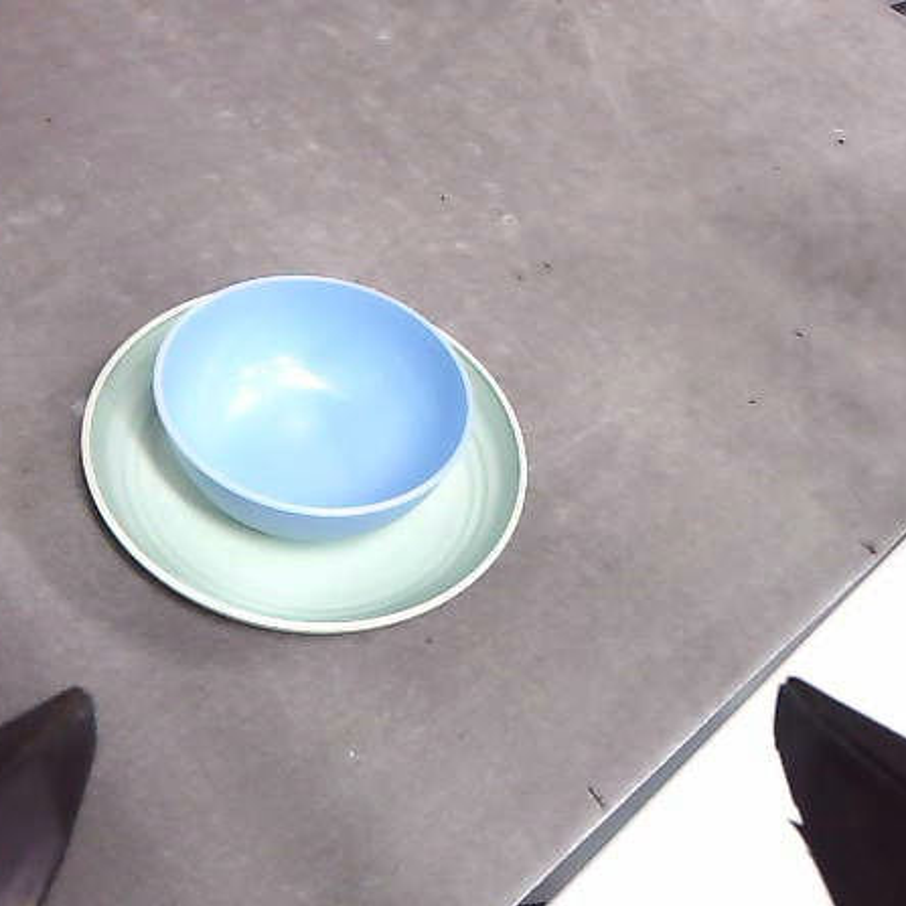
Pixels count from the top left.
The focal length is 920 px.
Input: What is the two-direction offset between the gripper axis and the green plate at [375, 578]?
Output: left 0.029 m; down 0.109 m
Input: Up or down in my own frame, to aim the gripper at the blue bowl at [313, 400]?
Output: down
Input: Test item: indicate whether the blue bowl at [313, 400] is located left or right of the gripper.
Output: left
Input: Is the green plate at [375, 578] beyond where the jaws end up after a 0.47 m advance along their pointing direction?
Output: no
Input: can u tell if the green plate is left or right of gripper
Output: left
